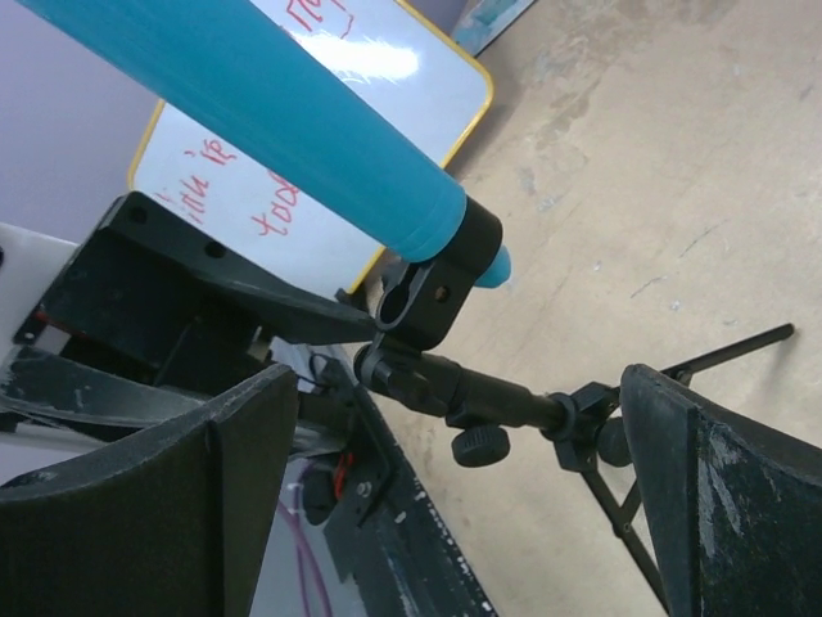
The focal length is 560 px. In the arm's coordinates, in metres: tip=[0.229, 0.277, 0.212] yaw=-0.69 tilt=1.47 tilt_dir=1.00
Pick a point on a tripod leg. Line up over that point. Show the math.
Tripod leg: at (725, 354)
Going straight down, the gripper lands at: (774, 485)
Error right in the image ≈ -0.005 m
Error up in the image ≈ 0.069 m
Image right, in the arm's axes = (cos(yaw), sin(yaw)) = (cos(-0.69), sin(-0.69)) = (0.771, -0.637)
Image up, in the arm's axes = (-sin(yaw), cos(yaw)) = (0.637, 0.771)
Move = error right × image right + error up × image up = -0.005 × (0.771, -0.637) + 0.069 × (0.637, 0.771) = (0.040, 0.056) m
Goal = tip + move = (0.229, 0.277) + (0.040, 0.056) = (0.269, 0.333) m
Distance to move = √(0.040² + 0.056²) = 0.069 m
Already lined up (within 0.02 m)? 0.069 ≥ 0.02, so no
